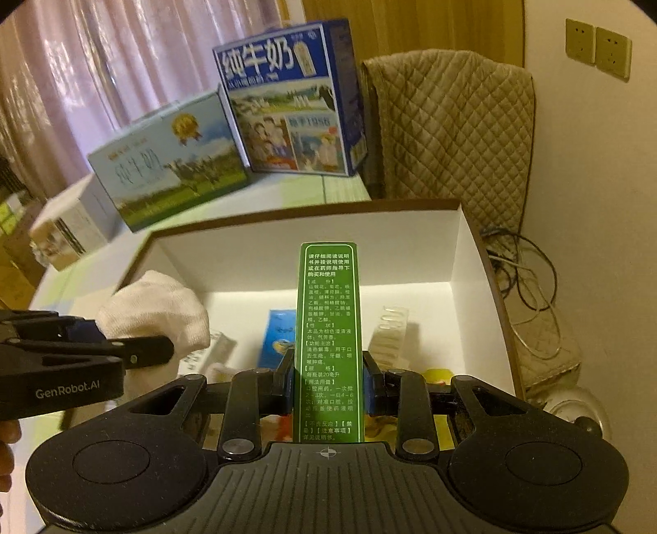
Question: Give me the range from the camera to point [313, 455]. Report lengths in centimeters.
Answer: It's roughly 5.5 cm from the lens.

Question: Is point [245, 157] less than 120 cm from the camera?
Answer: Yes.

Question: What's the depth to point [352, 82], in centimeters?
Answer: Maybe 43.0 cm.

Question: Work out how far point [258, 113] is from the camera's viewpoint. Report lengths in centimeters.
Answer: Looks like 47.7 cm.

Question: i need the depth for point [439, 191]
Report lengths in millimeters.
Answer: About 646 mm from the camera.

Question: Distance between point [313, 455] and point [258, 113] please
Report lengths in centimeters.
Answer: 55.3 cm

